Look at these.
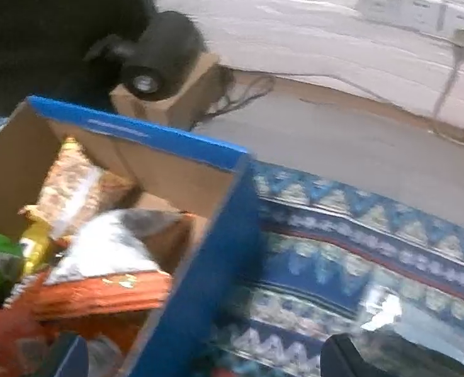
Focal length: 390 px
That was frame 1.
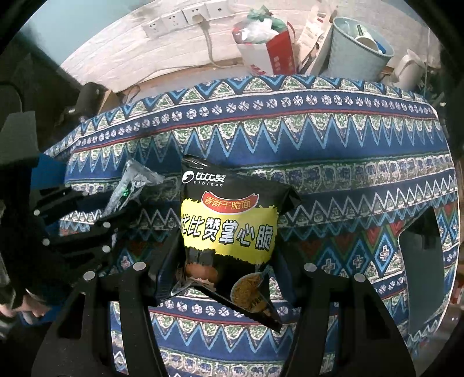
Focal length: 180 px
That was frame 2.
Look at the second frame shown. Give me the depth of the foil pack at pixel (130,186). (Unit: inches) Roughly 5.8 inches
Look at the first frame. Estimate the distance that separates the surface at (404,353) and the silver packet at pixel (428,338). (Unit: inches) Roughly 1.0 inches
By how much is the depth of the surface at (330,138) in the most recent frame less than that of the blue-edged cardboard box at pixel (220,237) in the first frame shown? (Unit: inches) 3.0 inches
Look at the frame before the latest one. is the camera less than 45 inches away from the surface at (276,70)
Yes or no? Yes
